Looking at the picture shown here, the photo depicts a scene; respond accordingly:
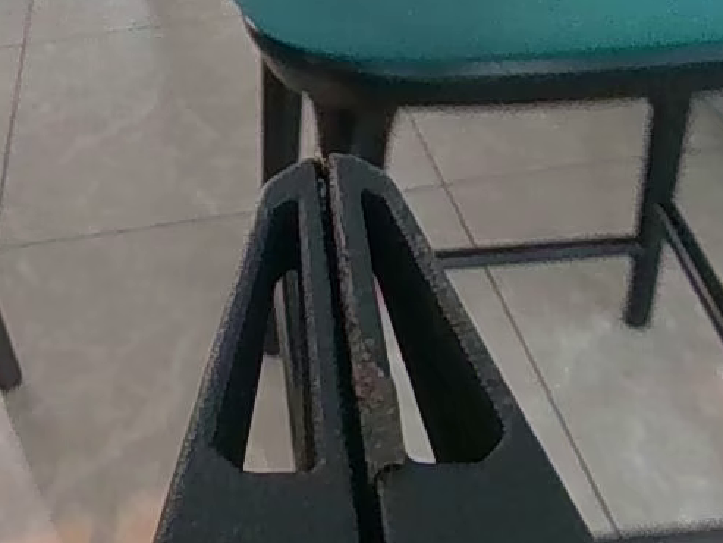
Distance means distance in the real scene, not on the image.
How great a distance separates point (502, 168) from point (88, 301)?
565mm

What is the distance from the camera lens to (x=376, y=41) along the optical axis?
396mm

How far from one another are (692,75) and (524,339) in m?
0.624

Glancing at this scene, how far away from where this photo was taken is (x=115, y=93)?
1418 millimetres

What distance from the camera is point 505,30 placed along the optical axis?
38.4cm

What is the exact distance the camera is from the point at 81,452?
90.5 cm

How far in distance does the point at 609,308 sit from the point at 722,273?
0.142 metres

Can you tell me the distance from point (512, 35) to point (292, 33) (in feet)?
0.312

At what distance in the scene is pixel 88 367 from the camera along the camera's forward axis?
988 mm

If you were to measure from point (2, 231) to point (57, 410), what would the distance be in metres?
0.330

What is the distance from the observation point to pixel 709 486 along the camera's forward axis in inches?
34.72

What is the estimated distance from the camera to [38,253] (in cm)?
112.9

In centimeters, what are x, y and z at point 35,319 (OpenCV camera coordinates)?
(-37.7, 5.5, 104.5)

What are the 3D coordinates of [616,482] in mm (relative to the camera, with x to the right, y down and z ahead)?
(226, 189, 886)

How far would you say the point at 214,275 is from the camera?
110.7 cm

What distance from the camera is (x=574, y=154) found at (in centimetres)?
128.0

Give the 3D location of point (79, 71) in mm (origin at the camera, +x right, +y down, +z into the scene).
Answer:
(-461, -327, 1467)
